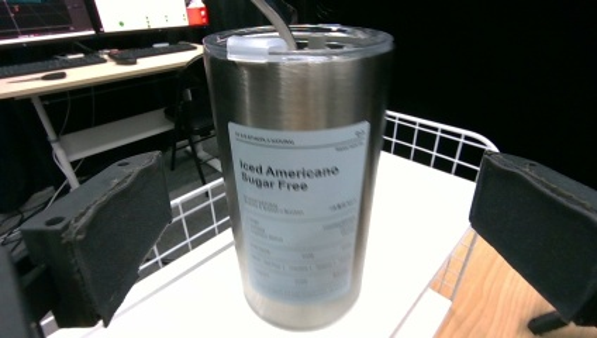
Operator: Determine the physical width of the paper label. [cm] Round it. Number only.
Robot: 6
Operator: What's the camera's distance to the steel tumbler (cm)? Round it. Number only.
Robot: 11
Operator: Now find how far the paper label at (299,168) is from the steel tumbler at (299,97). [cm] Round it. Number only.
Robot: 3
